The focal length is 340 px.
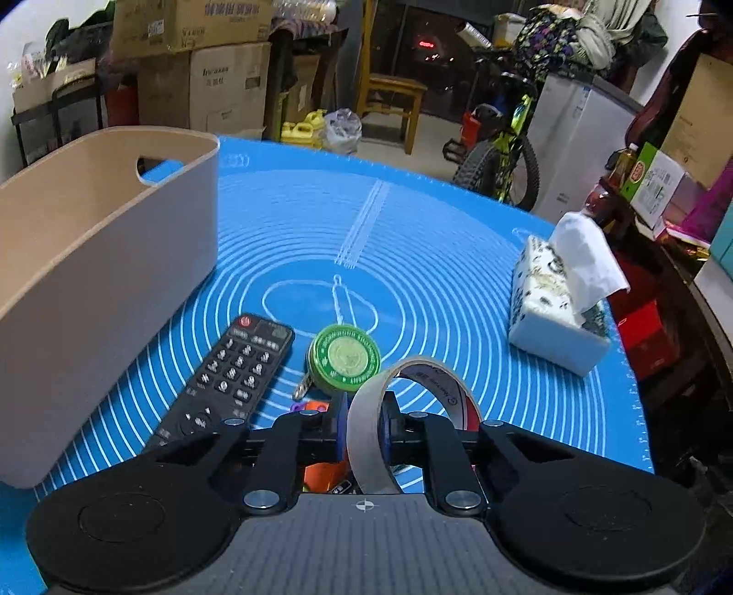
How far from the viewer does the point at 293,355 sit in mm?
244

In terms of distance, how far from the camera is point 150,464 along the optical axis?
0.199ft

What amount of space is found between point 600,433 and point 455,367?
15.0 centimetres

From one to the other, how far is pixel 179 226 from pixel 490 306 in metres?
0.277

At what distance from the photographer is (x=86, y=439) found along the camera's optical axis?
6.42 inches

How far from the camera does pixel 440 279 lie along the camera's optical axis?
1.093ft

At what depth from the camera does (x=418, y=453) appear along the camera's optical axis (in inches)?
3.63

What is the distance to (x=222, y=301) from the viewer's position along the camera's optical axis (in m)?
0.267

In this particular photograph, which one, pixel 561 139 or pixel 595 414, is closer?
pixel 595 414

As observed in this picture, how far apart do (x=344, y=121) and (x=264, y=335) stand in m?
1.691

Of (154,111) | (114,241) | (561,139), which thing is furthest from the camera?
(561,139)

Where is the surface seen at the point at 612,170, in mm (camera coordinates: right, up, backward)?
(945, 575, -958)

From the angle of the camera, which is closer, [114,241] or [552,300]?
[114,241]

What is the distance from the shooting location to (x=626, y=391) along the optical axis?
273 millimetres

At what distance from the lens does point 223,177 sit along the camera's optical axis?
41.3 cm

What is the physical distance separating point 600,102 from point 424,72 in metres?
2.024

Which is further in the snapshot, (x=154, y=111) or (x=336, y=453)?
(x=154, y=111)

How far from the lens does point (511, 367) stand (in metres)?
0.270

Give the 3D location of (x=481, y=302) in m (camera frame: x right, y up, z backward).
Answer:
(0.114, 0.019, -0.319)

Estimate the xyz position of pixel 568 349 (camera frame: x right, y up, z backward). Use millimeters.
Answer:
(177, -24, -260)

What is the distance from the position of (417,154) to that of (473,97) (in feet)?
4.093

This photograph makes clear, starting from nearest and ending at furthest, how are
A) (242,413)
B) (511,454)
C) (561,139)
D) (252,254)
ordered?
(511,454) → (242,413) → (252,254) → (561,139)

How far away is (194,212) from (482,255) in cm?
30.6
